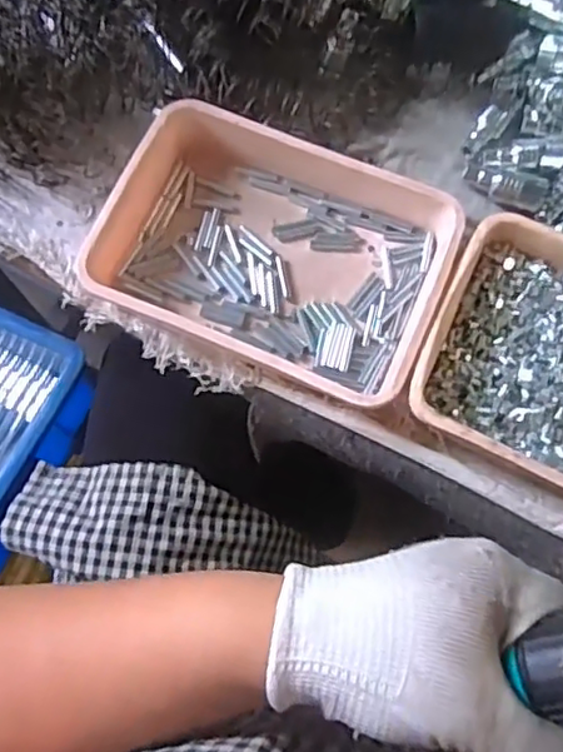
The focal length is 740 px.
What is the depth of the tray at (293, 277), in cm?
44.7
